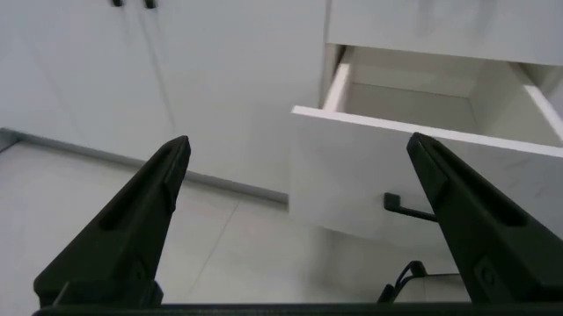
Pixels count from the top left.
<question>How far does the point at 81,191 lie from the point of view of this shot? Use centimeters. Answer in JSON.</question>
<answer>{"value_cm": 91.2}</answer>
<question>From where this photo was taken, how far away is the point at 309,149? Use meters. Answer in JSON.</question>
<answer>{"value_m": 0.377}</answer>
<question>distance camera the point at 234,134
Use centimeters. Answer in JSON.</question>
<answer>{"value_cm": 70.2}</answer>
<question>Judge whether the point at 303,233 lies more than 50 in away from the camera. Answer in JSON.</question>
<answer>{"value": false}</answer>
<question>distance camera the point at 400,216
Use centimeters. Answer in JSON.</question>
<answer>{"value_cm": 40.1}</answer>
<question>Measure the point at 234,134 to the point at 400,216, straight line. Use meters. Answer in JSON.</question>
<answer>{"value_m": 0.435}</answer>
